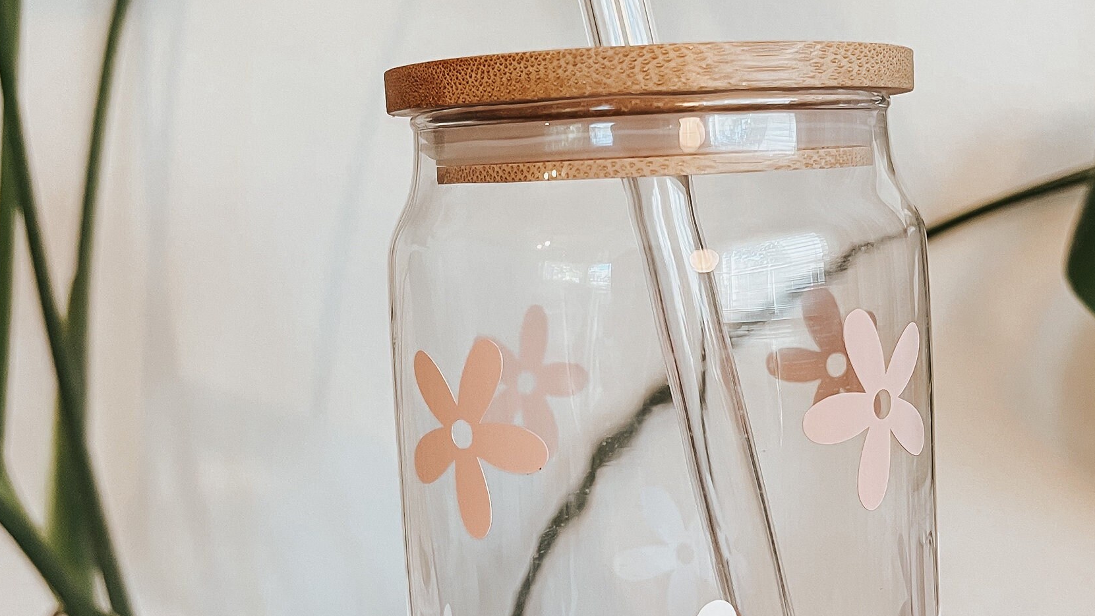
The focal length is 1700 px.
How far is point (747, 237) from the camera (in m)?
0.22
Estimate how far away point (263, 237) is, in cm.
34.1
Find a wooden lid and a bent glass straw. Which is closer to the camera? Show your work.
Wooden lid: at (648, 73), depth: about 19.1 cm
Bent glass straw: at (616, 26), depth: about 23.0 cm
Comparison: 19.1 < 23.0
Answer: wooden lid
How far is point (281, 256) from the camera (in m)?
0.34
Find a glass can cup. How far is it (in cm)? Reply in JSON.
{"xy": [680, 566], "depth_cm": 22.1}
